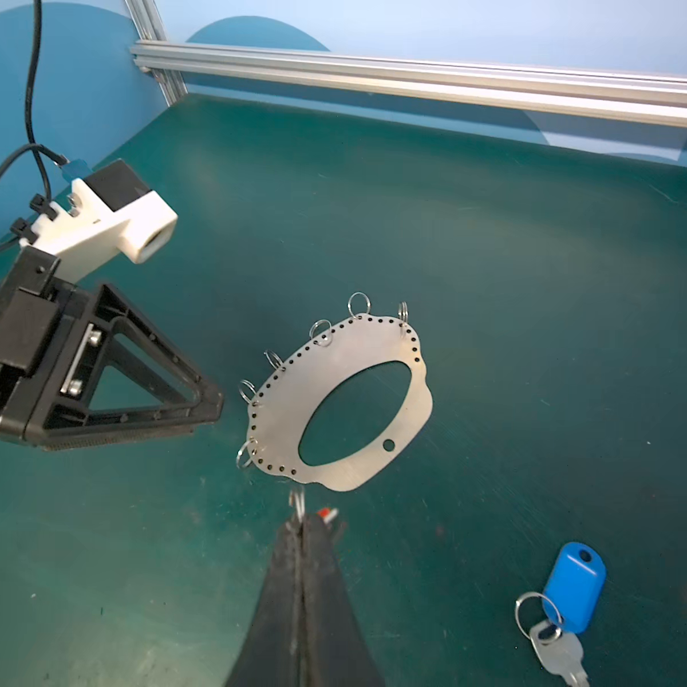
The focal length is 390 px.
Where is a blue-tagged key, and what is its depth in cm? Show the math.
Position in the image: (577, 578)
Endpoints: (562, 618), (589, 546)
Size in the image = sqrt((589 - 562)**2 + (618 - 546)**2) = 77 px
True size ~ 4.2 cm
Distance = focal length * true size / size in the image = 390 * 4.2 / 77 = 21.3 cm
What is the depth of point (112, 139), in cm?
68.0
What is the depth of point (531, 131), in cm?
46.5
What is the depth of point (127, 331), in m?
0.17
